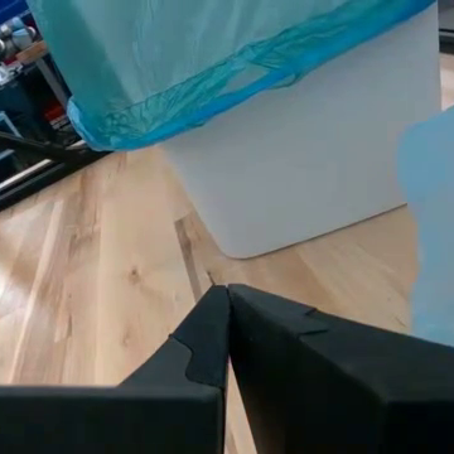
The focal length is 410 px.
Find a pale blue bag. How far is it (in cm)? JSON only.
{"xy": [164, 61], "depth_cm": 23.4}
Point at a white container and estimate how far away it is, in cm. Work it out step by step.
Pixel: (284, 168)
Edges: (201, 215), (439, 93)
Size in the image = √((439 - 201)² + (215 - 93)²) = 267 px
True size ≈ 17.7 cm
Depth = focal length × true size / size in the image = 410 × 17.7 / 267 = 27.2 cm
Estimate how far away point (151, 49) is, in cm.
23.2
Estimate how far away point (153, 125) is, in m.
0.246
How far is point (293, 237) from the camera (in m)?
0.320
